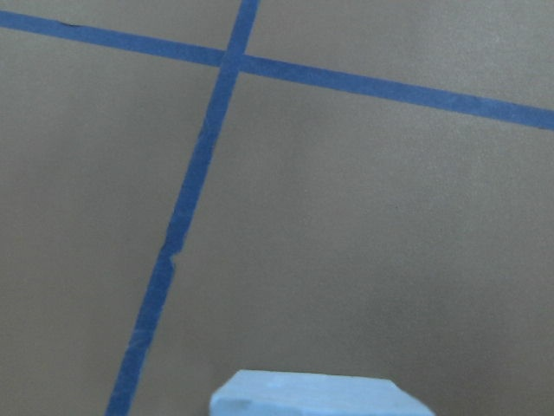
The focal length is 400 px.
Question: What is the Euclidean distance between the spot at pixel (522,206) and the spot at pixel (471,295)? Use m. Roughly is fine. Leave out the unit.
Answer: 0.05

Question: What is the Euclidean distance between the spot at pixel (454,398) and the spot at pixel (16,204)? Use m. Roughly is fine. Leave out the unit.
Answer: 0.22

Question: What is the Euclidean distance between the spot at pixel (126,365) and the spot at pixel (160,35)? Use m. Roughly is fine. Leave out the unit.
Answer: 0.17

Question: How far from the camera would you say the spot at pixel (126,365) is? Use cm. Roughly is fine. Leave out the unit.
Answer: 17

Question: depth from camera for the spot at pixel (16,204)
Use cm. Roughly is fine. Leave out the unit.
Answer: 19

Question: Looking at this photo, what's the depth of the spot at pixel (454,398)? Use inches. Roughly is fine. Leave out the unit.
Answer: 6

